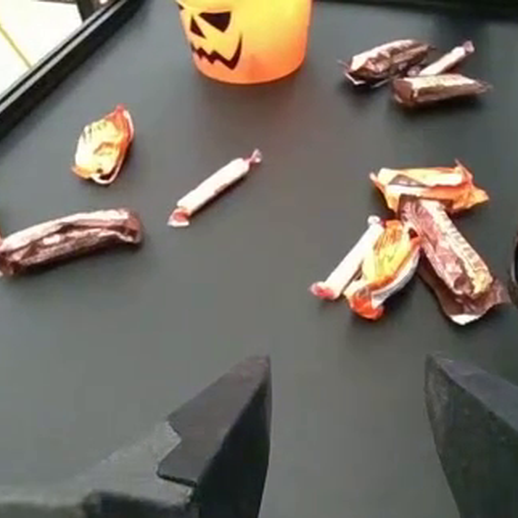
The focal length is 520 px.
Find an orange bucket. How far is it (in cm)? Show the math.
Position in the image: (246, 34)
Edge pixels: (189, 41), (306, 41)
Span in pixels = 306 - 189 = 117 px
Actual span ≈ 10.9 cm
Depth = focal length · actual span / span in pixels = 520 · 10.9 / 117 = 48.4 cm
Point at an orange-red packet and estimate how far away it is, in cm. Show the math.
Position in the image: (106, 137)
Edge pixels: (82, 134), (125, 151)
Span in pixels = √((125 - 82)² + (151 - 134)²) = 46 px
Actual span ≈ 3.7 cm
Depth = focal length · actual span / span in pixels = 520 · 3.7 / 46 = 41.8 cm
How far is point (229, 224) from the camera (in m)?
0.374
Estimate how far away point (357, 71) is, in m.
0.469
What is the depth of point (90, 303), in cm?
33.3
